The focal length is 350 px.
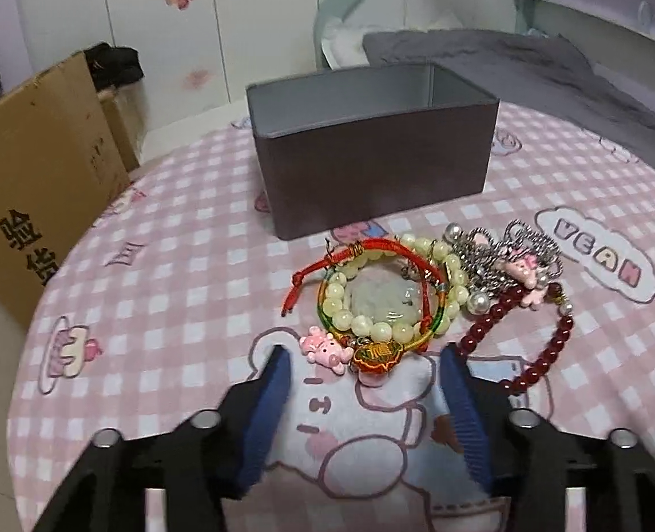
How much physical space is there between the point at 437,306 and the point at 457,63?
3.784 ft

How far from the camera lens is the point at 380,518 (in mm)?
101

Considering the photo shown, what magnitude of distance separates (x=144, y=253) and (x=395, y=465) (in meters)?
0.19

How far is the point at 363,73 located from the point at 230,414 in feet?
0.77

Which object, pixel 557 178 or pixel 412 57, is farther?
pixel 412 57

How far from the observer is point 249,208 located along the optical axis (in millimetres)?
229

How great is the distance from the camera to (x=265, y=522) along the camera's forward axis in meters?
0.10

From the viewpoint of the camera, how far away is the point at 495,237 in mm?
188

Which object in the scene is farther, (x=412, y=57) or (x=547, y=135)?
(x=412, y=57)

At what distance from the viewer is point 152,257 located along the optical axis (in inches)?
8.13

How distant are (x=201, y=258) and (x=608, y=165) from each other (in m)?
0.34

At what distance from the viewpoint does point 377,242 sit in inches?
6.77

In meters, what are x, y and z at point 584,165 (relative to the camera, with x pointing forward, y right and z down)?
(0.239, 0.222, -0.089)

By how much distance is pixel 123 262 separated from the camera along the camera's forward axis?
0.674ft

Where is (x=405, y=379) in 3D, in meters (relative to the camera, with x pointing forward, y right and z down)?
(0.139, 0.032, 0.047)

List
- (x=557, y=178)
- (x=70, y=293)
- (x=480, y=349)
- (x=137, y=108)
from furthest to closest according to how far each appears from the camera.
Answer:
(x=137, y=108) > (x=557, y=178) > (x=70, y=293) > (x=480, y=349)

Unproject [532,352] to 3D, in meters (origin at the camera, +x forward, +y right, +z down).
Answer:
(0.137, 0.092, 0.040)

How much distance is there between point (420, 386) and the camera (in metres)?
0.14

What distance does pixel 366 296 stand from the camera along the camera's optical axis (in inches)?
6.72

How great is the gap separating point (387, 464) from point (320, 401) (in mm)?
37

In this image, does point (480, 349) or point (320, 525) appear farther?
point (480, 349)

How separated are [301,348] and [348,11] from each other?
143.4 cm

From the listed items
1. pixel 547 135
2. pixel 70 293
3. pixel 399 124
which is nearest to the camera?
pixel 399 124
